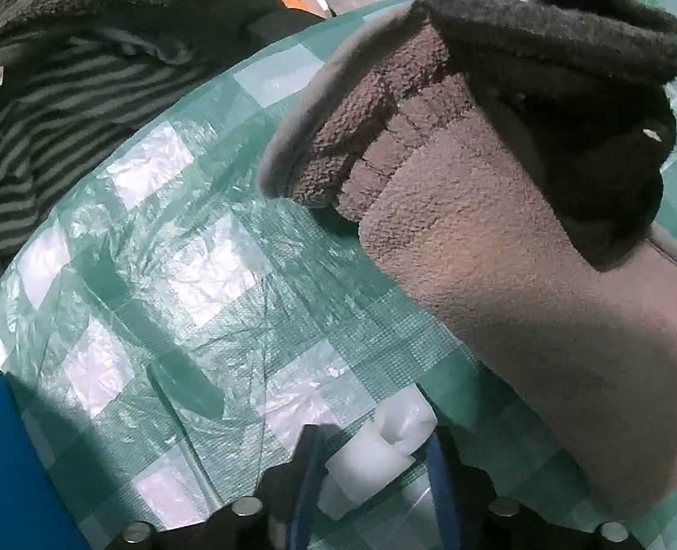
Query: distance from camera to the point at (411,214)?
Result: 8.9 centimetres from the camera.
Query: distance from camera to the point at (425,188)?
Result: 8.6 centimetres from the camera.
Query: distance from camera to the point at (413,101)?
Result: 8.6 centimetres from the camera.
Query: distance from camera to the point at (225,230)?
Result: 13.8 centimetres from the camera.
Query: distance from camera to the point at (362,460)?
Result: 10.5 centimetres from the camera.
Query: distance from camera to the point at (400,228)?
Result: 9.3 centimetres from the camera.
